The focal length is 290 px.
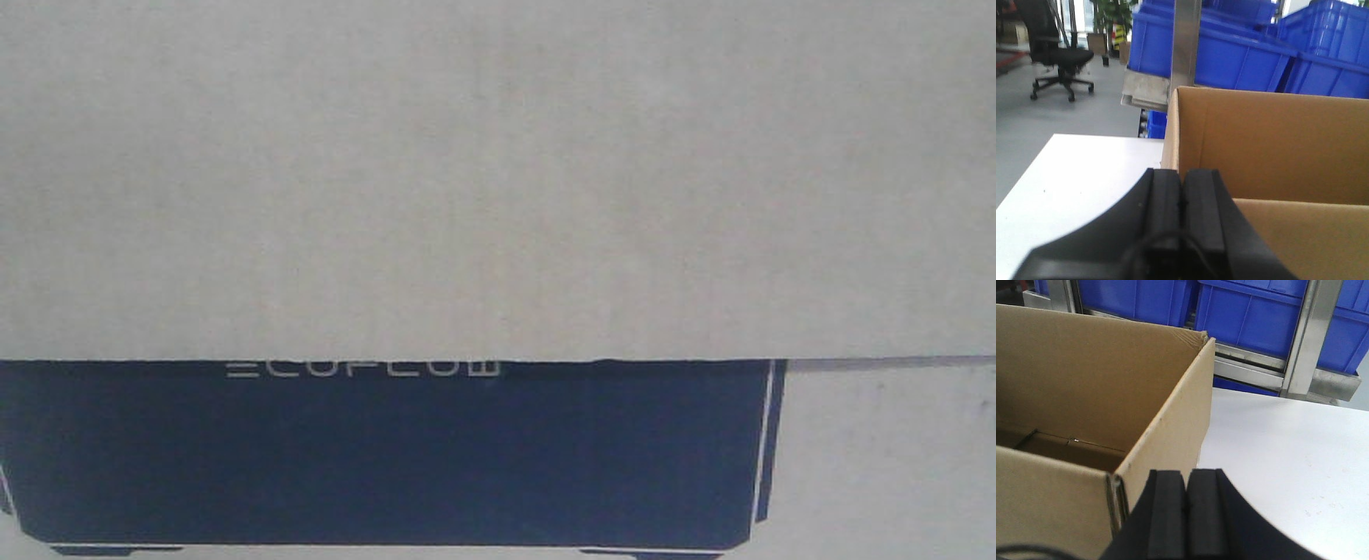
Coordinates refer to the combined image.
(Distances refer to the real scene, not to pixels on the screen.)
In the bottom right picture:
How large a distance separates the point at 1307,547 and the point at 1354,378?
0.50m

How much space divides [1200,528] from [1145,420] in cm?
39.7

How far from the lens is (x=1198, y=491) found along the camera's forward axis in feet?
0.31

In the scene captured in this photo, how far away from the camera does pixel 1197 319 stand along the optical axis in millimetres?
769

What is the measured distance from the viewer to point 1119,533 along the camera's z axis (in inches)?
2.96

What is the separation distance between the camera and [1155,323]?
783 mm

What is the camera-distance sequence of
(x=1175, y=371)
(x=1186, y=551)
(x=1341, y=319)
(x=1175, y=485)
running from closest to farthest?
(x=1186, y=551) < (x=1175, y=485) < (x=1175, y=371) < (x=1341, y=319)

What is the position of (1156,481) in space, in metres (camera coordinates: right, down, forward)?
(-0.009, 0.026, 0.103)

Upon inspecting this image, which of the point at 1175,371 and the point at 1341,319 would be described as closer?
the point at 1175,371

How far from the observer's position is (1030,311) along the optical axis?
42.1 centimetres

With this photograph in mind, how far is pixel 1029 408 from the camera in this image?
20.82 inches

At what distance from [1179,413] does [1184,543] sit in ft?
0.67

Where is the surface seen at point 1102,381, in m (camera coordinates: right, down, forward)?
(-0.124, -0.045, 0.453)

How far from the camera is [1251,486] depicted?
500mm

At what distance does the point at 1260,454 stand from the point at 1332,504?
0.483 ft

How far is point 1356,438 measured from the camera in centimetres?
61.4

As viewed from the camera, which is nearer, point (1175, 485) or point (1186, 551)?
point (1186, 551)

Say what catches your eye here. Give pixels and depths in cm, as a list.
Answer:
- white table (1287,449): 57.8 cm
